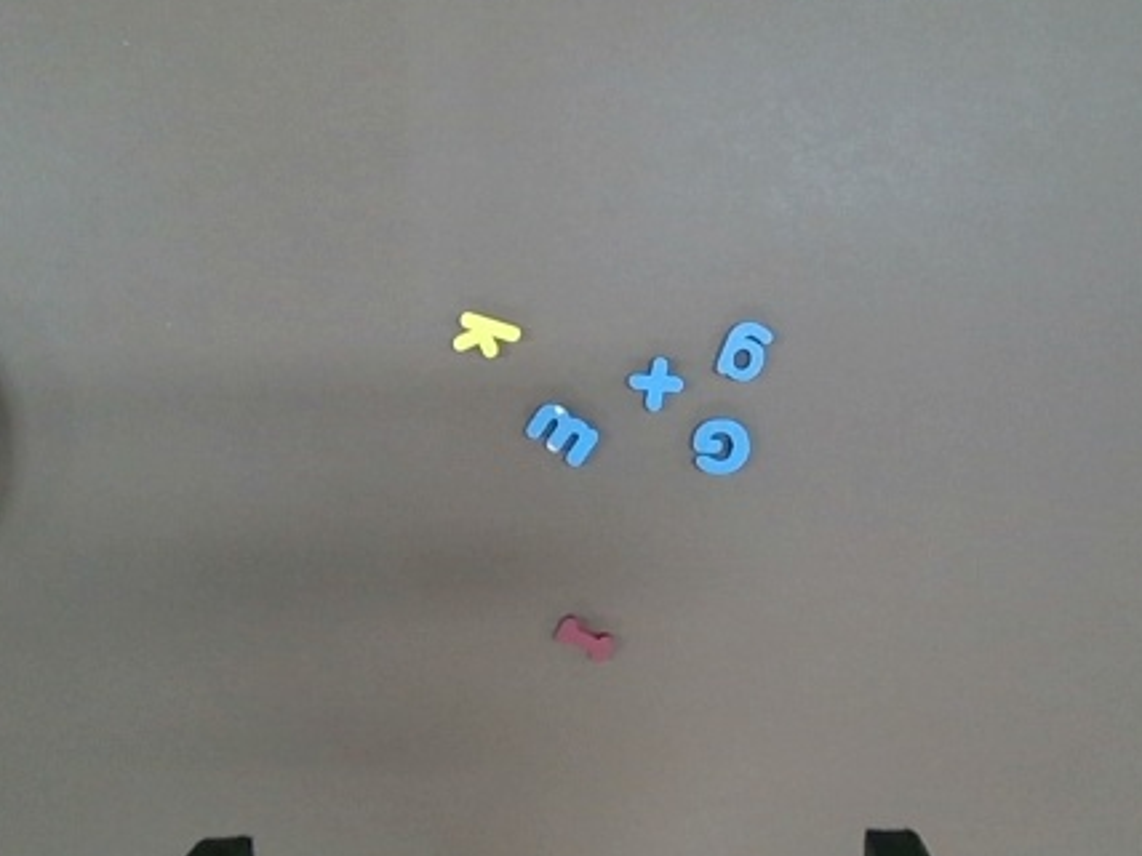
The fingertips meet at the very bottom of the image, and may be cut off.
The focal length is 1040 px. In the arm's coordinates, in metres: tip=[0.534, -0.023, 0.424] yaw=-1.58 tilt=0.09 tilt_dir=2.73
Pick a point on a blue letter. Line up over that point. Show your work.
Blue letter: pixel (564, 433)
Going straight down, the gripper lands at: (628, 429)
Gap right in the picture ≈ -0.036 m
Gap up in the picture ≈ -0.001 m
Picture right, in the arm's axes = (cos(yaw), sin(yaw)) = (cos(-1.58), sin(-1.58)) = (-0.009, -1.000)
Picture up, in the arm's axes = (-sin(yaw), cos(yaw)) = (1.000, -0.009)
Move = gap right × picture right + gap up × picture up = -0.036 × (-0.009, -1.000) + (-0.001) × (1.000, -0.009) = (-0.001, 0.036) m
Goal = tip + move = (0.534, -0.023) + (-0.001, 0.036) = (0.533, 0.013) m
Distance to move = √((-0.001)² + 0.036²) = 0.036 m
Already lined up (within 0.02 m)? 0.036 ≥ 0.02, so no
